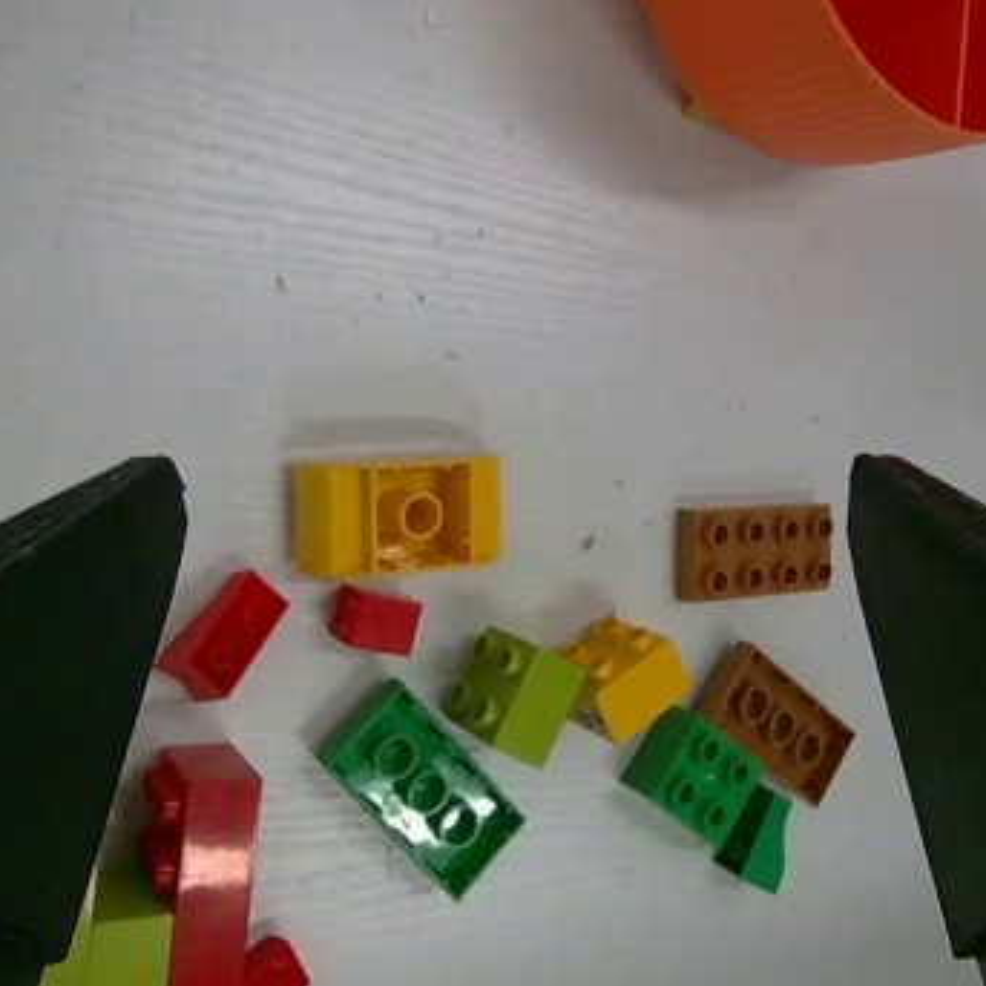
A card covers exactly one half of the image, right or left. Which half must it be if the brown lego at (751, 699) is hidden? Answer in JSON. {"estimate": "right"}
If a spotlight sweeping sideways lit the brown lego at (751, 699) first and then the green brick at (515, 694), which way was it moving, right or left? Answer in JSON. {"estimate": "left"}
